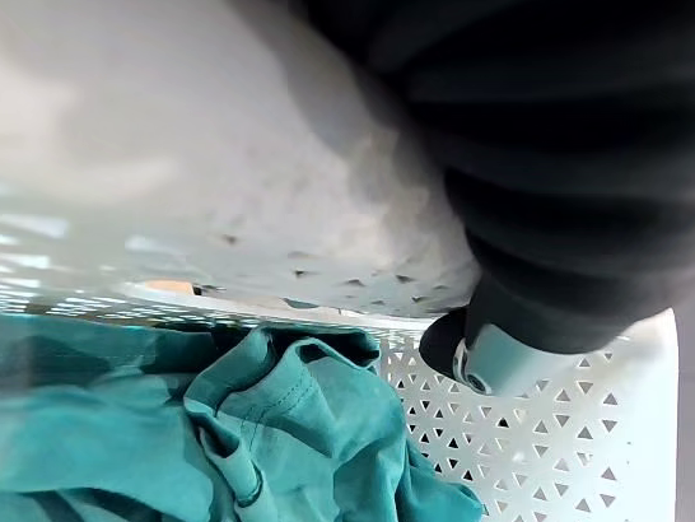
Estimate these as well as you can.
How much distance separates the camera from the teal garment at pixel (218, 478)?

130 millimetres

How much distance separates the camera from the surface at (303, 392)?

155 millimetres

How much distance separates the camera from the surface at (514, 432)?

182 millimetres

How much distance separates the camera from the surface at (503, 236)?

64 millimetres

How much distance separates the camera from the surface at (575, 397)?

165 millimetres

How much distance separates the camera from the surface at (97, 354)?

138 millimetres

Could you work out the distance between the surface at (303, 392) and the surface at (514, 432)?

110 millimetres

